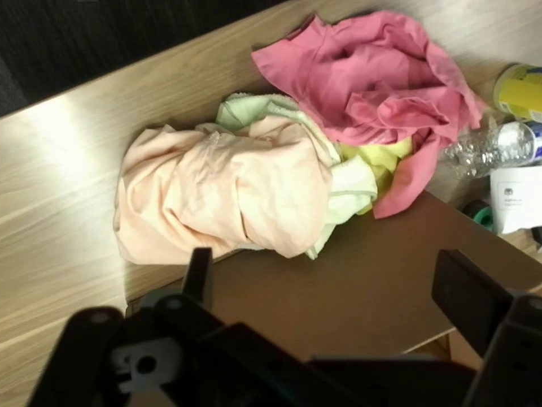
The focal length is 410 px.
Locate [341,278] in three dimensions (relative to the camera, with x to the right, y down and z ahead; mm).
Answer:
(87, 92, 515)

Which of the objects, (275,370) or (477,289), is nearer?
(275,370)

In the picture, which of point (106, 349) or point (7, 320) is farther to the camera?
point (7, 320)

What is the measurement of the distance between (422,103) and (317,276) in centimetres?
24.8

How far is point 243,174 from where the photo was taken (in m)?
0.454

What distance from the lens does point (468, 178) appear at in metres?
0.672

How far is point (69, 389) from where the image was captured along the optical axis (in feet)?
0.262

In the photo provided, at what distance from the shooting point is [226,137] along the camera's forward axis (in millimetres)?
466

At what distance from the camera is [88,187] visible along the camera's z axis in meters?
0.521

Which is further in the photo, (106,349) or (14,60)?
(14,60)

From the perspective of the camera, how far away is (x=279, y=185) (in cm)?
46.7

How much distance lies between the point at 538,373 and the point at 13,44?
1.294 m

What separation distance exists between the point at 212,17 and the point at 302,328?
987 mm

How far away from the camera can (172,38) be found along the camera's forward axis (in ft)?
3.812

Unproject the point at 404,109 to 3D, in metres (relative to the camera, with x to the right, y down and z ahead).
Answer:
(0.162, -0.115, 0.516)

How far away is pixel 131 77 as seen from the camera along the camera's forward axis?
18.86 inches

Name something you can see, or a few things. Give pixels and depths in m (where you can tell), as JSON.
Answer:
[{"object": "clear plastic bottle", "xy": [505, 146]}, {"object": "light green cloth", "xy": [349, 186], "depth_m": 0.519}, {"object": "yellow cloth", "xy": [383, 160], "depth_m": 0.579}, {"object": "pink cloth", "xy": [375, 73], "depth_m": 0.525}, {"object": "yellow container", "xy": [533, 93], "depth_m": 0.548}]

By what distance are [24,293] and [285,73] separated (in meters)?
0.462
